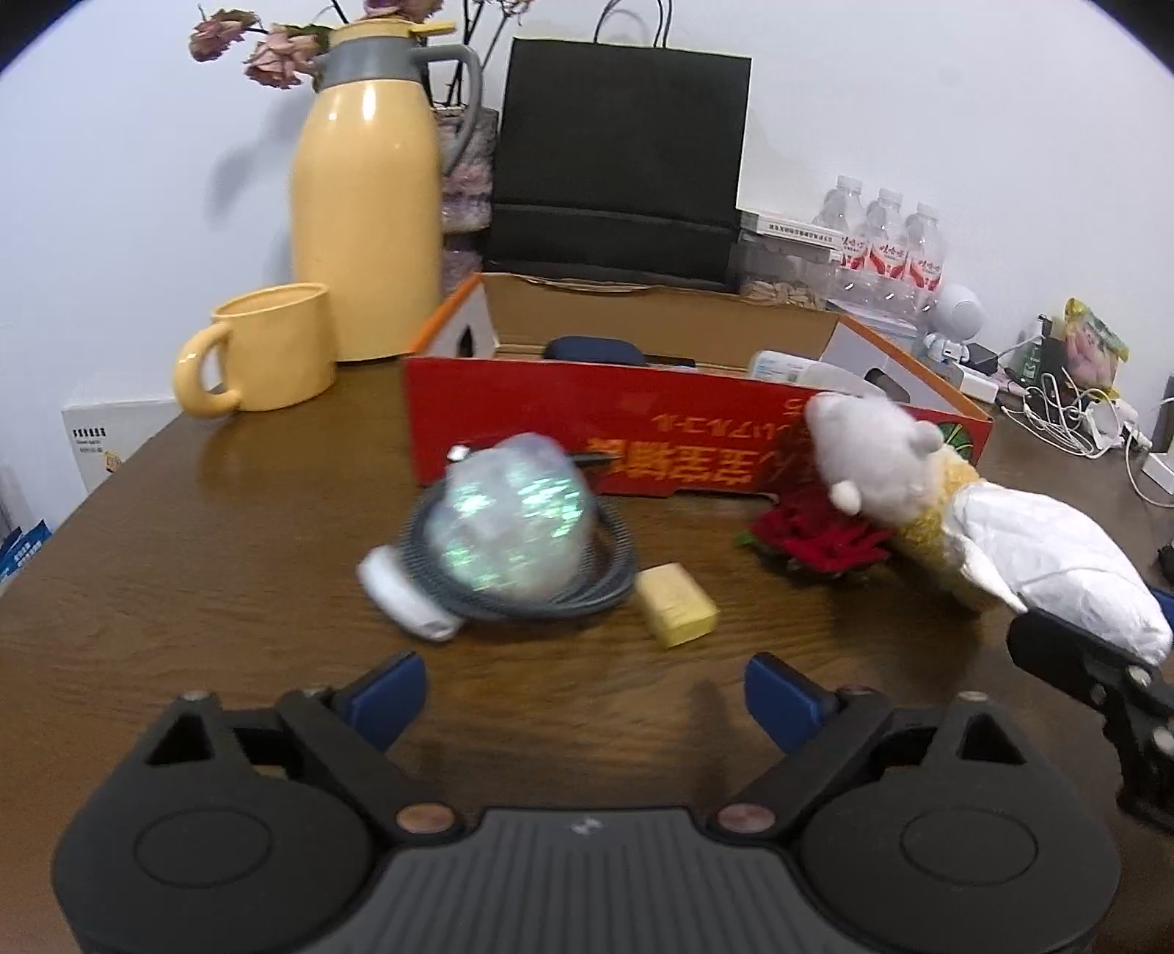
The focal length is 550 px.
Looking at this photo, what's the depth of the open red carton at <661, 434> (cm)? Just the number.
25.4
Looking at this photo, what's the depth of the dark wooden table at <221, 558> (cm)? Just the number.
21.3
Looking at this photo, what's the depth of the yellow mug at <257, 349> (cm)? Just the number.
31.2
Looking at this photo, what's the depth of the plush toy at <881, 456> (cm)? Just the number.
19.2
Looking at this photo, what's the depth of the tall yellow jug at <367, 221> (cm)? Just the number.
35.6
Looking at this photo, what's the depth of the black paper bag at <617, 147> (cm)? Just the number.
45.5
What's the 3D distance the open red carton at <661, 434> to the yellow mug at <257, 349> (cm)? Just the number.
28.1
